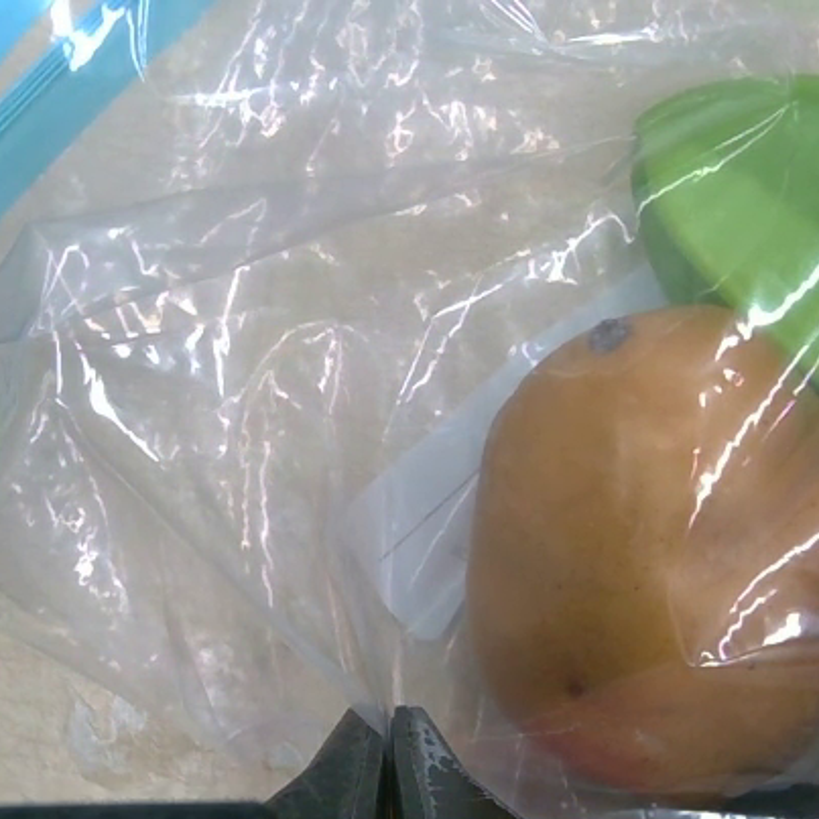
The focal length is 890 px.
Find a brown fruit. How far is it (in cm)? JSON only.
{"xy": [671, 529], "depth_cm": 12.4}
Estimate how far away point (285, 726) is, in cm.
19.2
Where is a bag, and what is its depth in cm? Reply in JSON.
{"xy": [588, 374], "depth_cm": 13.1}
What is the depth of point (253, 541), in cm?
19.0
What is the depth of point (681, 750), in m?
0.130
